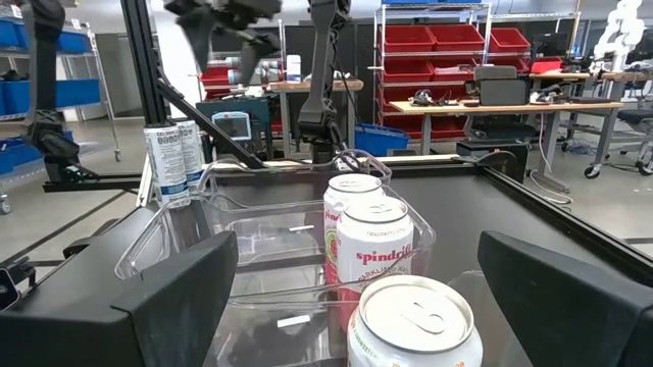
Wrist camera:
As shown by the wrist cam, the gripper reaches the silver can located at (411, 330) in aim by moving down.
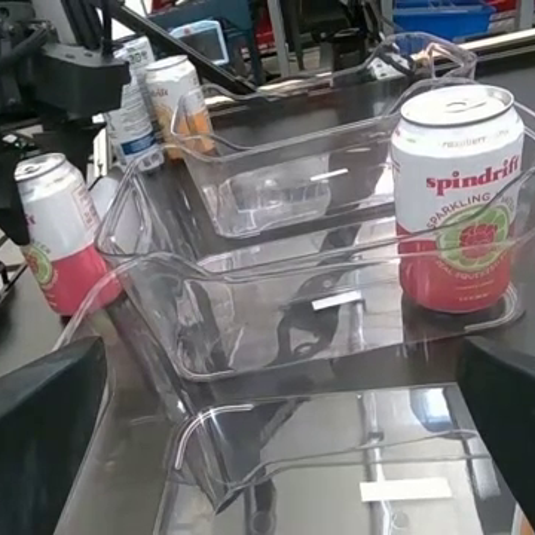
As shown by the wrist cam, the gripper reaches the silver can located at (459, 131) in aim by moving up.
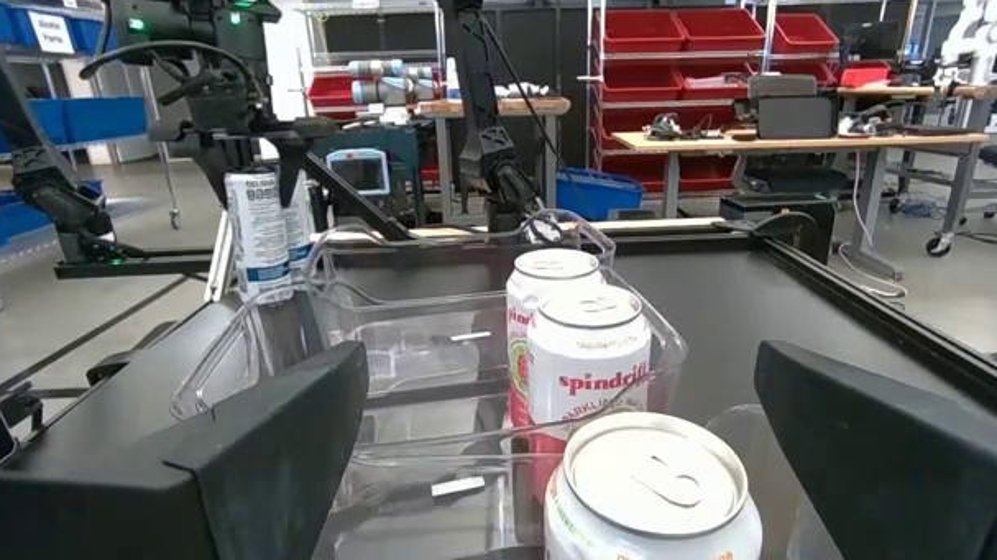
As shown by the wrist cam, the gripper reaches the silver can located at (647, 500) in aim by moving down.
